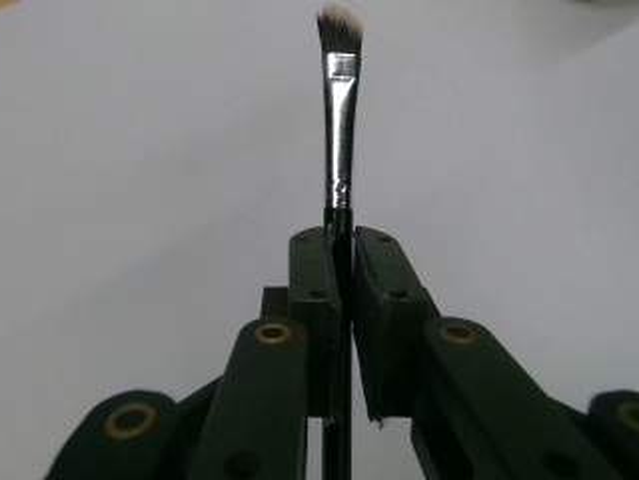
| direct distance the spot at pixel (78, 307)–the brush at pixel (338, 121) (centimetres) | 16.2 |
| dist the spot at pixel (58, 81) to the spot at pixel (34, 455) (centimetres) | 20.7 |
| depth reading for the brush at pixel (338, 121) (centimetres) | 9.8 |
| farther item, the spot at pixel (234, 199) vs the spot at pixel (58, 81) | spot at pixel (58, 81) |
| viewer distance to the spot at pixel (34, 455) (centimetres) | 17.0 |
